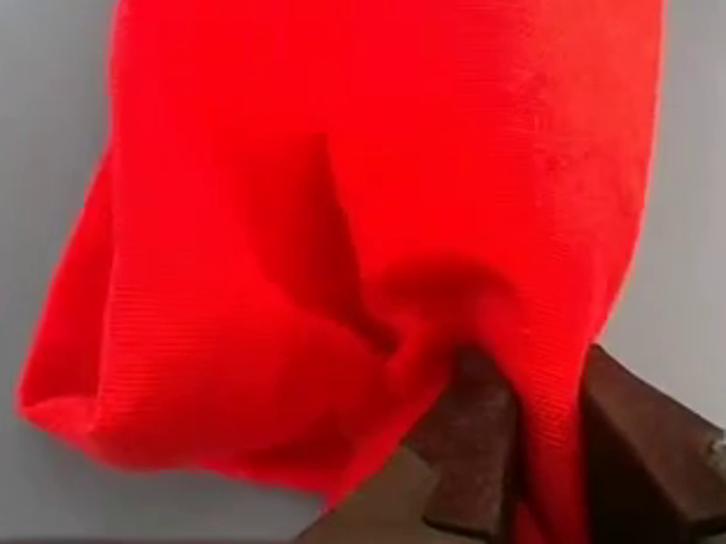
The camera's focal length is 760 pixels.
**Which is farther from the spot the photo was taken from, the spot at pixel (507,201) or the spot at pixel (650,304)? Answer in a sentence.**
Between the spot at pixel (507,201) and the spot at pixel (650,304), the one lying at greater depth is the spot at pixel (650,304).

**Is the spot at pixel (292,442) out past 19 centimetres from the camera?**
no

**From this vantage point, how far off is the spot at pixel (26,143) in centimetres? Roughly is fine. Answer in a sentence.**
The range from the camera to the spot at pixel (26,143) is 10 centimetres.

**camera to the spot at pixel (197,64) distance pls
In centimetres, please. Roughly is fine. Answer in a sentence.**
Measured from the camera, the spot at pixel (197,64) is 10 centimetres away.

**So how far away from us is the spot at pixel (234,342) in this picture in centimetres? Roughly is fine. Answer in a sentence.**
The spot at pixel (234,342) lies at roughly 10 centimetres from the camera.

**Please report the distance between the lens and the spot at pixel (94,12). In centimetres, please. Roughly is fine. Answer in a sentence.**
The camera is separated from the spot at pixel (94,12) by 11 centimetres.

